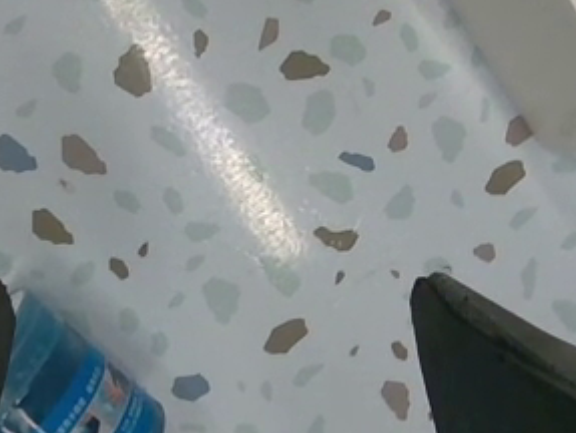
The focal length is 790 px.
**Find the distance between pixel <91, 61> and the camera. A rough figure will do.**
297 mm.

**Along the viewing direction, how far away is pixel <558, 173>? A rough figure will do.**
365 mm.

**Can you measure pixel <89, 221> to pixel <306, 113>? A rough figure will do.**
98 mm.

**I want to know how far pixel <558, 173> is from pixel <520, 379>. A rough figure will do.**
283 mm.

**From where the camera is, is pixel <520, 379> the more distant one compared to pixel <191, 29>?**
No.

